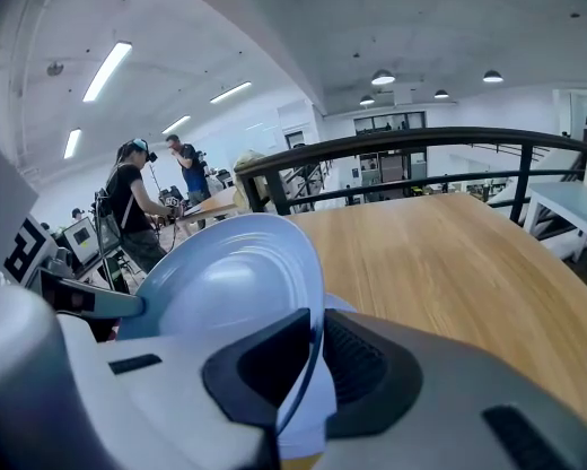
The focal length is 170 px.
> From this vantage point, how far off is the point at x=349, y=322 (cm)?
Around 8.1 centimetres
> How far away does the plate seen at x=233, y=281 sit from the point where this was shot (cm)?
Around 17.8 centimetres
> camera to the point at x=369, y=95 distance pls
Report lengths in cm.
Around 426.8 centimetres
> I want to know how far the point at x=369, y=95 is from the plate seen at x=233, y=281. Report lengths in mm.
Around 6722 millimetres
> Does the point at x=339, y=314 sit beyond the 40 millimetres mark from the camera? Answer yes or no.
Yes
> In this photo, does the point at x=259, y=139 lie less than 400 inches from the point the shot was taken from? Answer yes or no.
Yes
